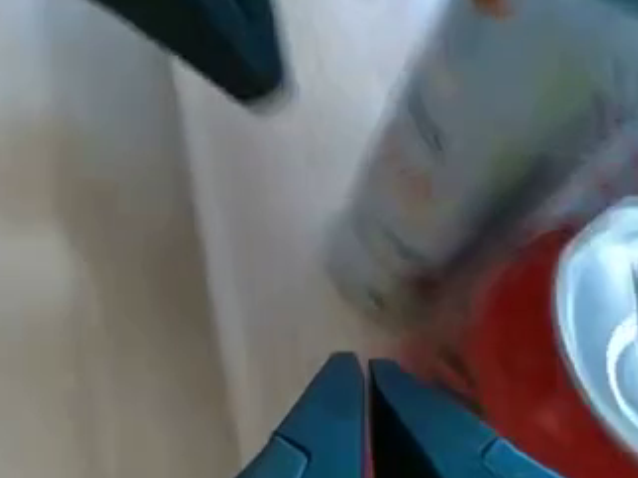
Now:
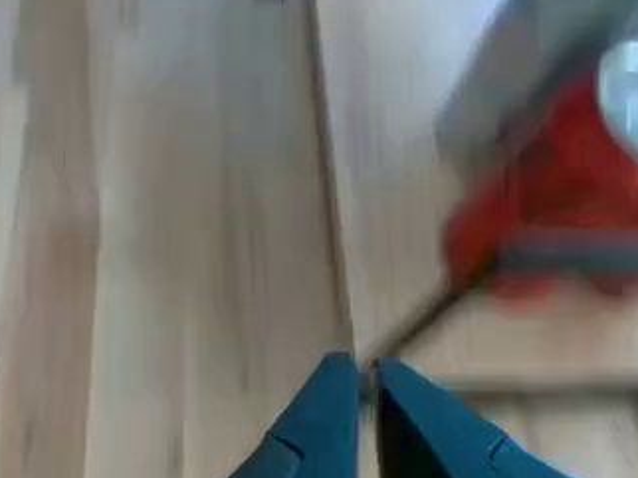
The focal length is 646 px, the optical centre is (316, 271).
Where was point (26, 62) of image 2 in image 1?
out of view
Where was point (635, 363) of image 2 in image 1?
out of view
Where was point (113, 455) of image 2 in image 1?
out of view
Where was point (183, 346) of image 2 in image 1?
out of view
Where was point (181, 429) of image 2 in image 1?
out of view
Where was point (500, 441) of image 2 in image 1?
on the gripper
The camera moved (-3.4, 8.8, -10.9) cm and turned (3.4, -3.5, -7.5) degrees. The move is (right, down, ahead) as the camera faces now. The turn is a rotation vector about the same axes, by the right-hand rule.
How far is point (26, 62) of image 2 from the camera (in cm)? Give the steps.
In image 1: out of view, so can't triangulate
Depth by eye ≈ 37.3 cm
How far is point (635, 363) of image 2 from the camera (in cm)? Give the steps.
In image 1: out of view, so can't triangulate
Depth by eye ≈ 32.5 cm
